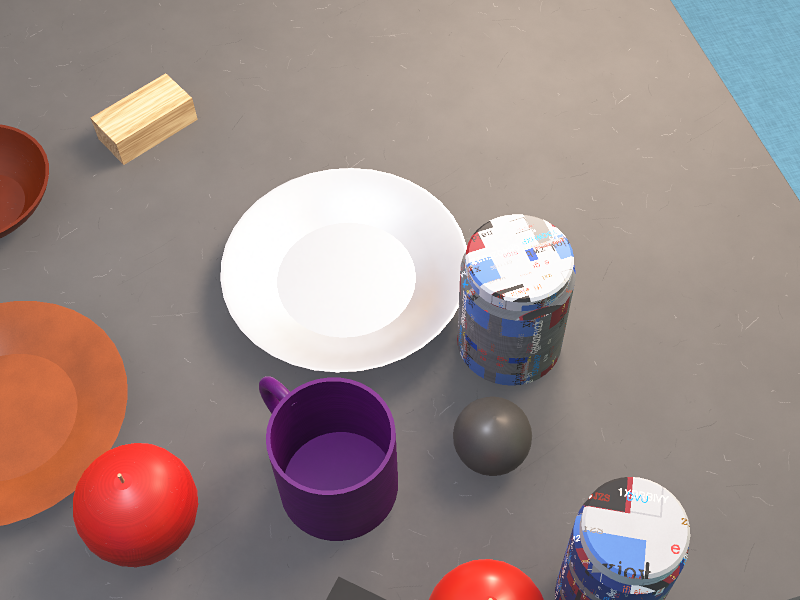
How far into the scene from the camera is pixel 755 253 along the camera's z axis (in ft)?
2.94

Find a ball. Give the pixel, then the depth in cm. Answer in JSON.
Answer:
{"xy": [492, 436], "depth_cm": 75.2}

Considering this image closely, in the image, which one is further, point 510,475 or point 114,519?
point 510,475

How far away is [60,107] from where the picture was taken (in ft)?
3.29

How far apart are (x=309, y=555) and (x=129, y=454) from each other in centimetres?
14.5

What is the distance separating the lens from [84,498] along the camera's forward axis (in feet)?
2.35

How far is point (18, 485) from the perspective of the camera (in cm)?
78.8

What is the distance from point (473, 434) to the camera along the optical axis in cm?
75.6

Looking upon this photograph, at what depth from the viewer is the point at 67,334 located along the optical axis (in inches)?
33.58

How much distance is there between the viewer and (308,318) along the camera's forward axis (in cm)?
86.7

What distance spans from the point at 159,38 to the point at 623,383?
1.834 feet

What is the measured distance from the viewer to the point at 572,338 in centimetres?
85.6

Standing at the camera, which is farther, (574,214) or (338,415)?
(574,214)

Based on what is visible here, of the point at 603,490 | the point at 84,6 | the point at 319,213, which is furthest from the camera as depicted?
the point at 84,6

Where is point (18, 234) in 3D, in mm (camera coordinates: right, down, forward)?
(-325, -56, 924)

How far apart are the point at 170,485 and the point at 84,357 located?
0.17 metres

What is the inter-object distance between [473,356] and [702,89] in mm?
374

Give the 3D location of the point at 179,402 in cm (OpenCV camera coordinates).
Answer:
(-16.9, 7.9, 83.2)
